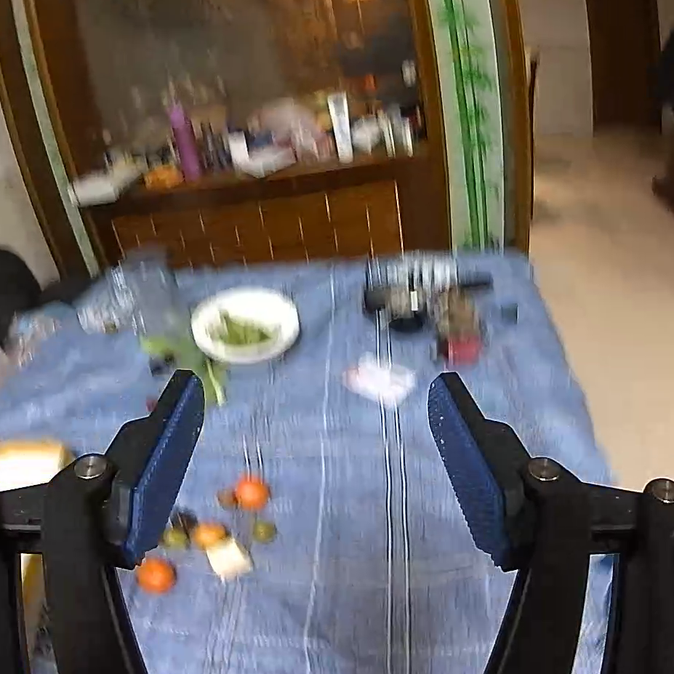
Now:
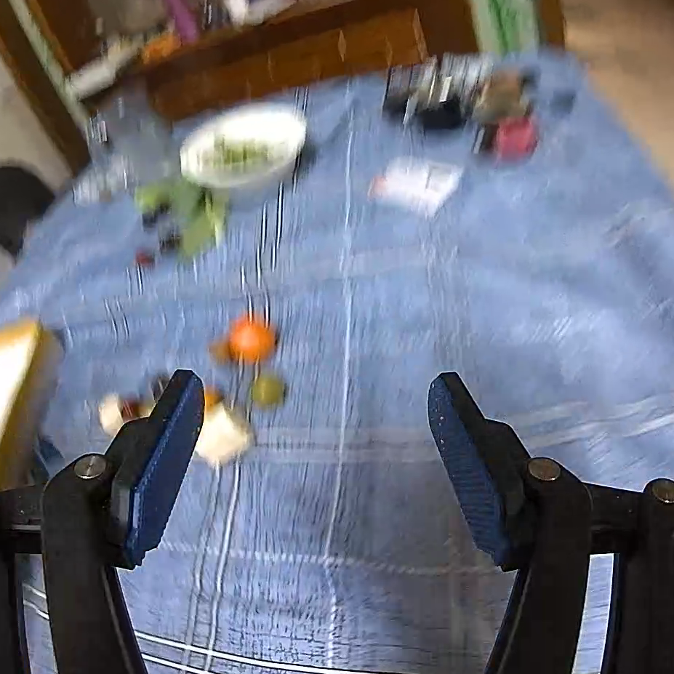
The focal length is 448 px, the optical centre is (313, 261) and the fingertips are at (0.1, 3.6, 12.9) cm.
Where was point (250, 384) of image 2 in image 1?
[250, 525]
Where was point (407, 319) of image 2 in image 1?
[366, 490]
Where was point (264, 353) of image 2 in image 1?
[260, 504]
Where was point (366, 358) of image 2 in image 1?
[335, 514]
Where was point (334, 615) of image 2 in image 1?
out of view
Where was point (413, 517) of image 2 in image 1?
[365, 619]
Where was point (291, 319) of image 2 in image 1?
[280, 480]
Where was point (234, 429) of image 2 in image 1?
[238, 554]
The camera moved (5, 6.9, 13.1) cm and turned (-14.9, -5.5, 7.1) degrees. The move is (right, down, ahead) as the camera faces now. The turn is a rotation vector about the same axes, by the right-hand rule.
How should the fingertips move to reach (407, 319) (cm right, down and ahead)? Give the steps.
Match in image 1: (366, 490)
Lens distortion: too large to triangulate
Depth ≈ 32.3 cm
Right of the camera ≈ 6.9 cm
Down from the camera ≈ 4.3 cm
Offset = (right, down, depth) - fingertips = (6.9, 4.3, 32.3) - (0.1, 3.6, 12.9) = (6.8, 0.7, 19.4) cm
Between the fingers? no
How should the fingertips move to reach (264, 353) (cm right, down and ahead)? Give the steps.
Match in image 1: (260, 504)
Lens distortion: large, but it mostly cancels out here
With the camera's turn undone = (260, 504) rotated by (14.9, 5.5, -7.1) degrees = (327, 370)
Shift in x = 327 - 264 = 63 px
Pixels from centre = 327 - 313 = 14 px
Depth = (focal length * move right - pixels from centre * move ahead) / shift = (448 * 5 - 14 * 13.1) / 63 = (2240 - 183.4) / 63 = 2056.6 / 63 = 32.6 cm
Right of the camera = (x - centre x) * depth / focal length = (264 - 313) * 32.6 / 448 = -3.6 cm
Down from the camera = (y - centre y) * depth / focal length = (353 - 261) * 32.6 / 448 = 6.7 cm
Offset = (right, down, depth) - fingertips = (-3.6, 6.7, 32.6) - (0.1, 3.6, 12.9) = (-3.7, 3.1, 19.7) cm
Between the fingers? no
